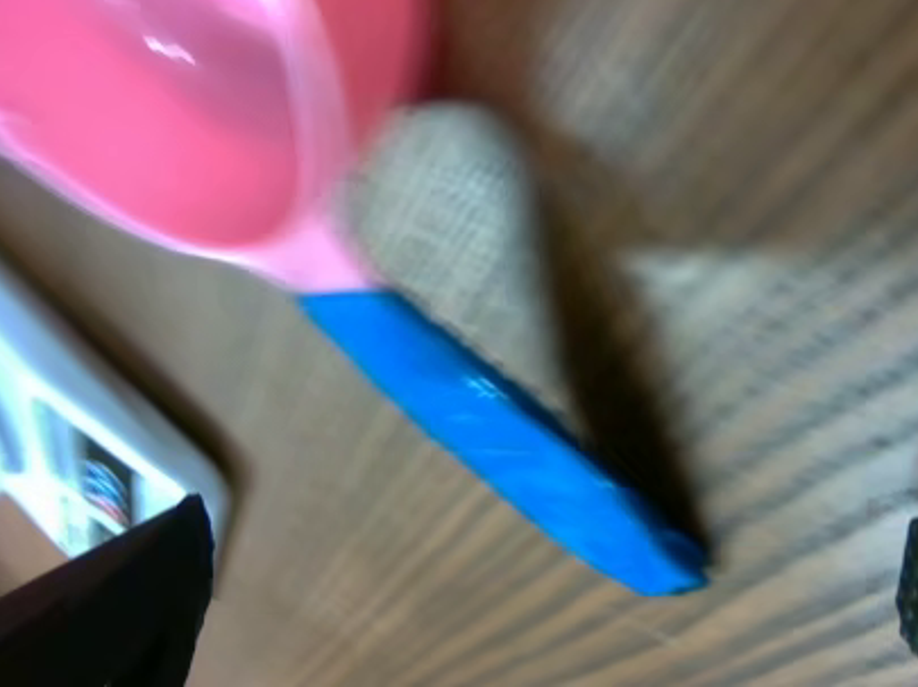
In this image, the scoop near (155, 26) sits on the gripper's left.
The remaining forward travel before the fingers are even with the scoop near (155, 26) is 4.2 cm.
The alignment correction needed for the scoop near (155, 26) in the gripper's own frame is 6.2 cm left and 6.0 cm up.
